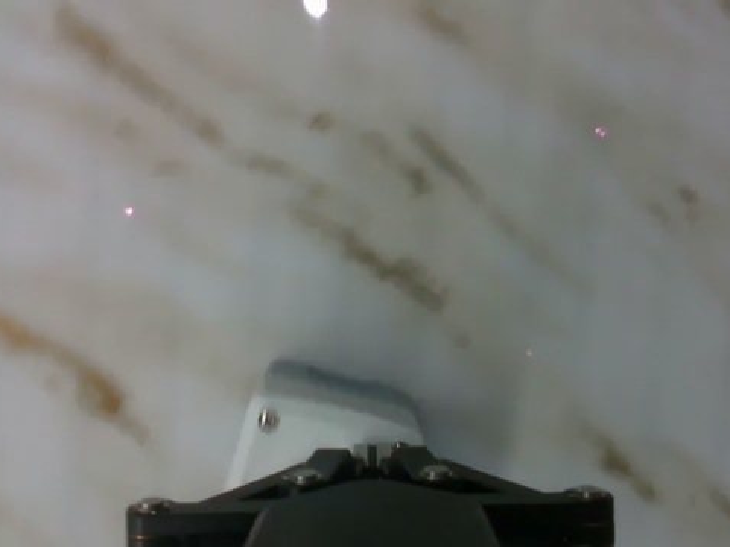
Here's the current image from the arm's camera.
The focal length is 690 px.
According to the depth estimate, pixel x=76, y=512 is 35.1 cm from the camera.
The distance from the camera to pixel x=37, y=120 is 33.4 cm.
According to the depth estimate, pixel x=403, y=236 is 35.2 cm from the camera.
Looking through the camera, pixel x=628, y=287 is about 36.3 cm away.
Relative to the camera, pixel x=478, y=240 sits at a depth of 35.5 cm.
